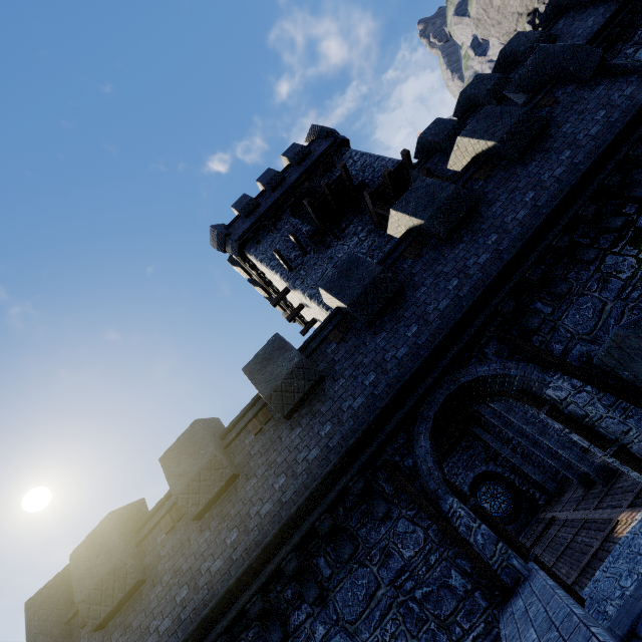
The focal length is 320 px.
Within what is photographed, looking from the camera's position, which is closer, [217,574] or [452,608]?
[452,608]

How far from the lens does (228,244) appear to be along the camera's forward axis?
20.9 m

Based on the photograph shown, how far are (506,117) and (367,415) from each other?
885 cm

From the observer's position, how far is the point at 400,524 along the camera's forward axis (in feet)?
20.2

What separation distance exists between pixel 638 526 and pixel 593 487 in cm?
731

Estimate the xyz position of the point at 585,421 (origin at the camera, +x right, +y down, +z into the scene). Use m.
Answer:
(5.14, 1.96, 6.24)

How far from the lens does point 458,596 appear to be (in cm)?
536

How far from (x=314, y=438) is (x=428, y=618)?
3547 mm

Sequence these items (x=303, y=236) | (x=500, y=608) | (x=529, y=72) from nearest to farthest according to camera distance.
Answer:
1. (x=500, y=608)
2. (x=529, y=72)
3. (x=303, y=236)

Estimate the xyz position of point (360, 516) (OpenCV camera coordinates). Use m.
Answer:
(0.80, 3.96, 6.52)

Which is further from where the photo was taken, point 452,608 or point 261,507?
point 261,507

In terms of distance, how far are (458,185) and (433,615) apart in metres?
9.61

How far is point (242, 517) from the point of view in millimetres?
7008

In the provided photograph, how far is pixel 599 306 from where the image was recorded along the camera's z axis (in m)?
6.57

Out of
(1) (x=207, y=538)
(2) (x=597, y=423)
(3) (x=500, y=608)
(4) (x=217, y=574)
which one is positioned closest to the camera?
(3) (x=500, y=608)

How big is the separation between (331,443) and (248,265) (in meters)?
16.4

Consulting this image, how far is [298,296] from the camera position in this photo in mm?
17984

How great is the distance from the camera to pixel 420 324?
7.47m

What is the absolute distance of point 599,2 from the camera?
14516 mm

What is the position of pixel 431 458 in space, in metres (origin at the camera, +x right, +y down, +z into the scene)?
(2.22, 2.76, 6.43)

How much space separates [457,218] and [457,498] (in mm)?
6459

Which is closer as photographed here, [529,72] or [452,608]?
[452,608]

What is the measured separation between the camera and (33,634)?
7.20 metres
